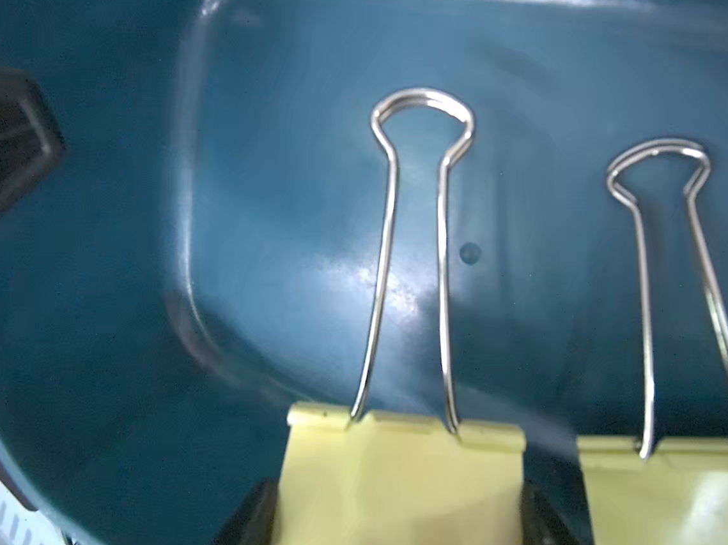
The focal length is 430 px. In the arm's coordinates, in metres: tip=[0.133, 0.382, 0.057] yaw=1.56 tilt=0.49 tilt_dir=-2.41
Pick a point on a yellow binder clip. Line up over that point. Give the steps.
Yellow binder clip: pixel (724, 517)
Spot straight below the gripper: (398, 508)
Error right in the image ~ 0.065 m
Error up in the image ~ 0.003 m
Image right, in the arm's axes = (cos(yaw), sin(yaw)) = (cos(1.56), sin(1.56)) = (0.011, 1.000)
Image up, in the arm's axes = (-sin(yaw), cos(yaw)) = (-1.000, 0.011)
Move = error right * image right + error up * image up = 0.065 * (0.011, 1.000) + 0.003 * (-1.000, 0.011) = (-0.002, 0.065) m
New position = tip + move = (0.133, 0.382) + (-0.002, 0.065) = (0.131, 0.447) m
Length of the move = sqrt((-0.002)**2 + 0.065**2) = 0.065 m
Lined up before the move (within 0.02 m)? 0.065 >= 0.02, so no
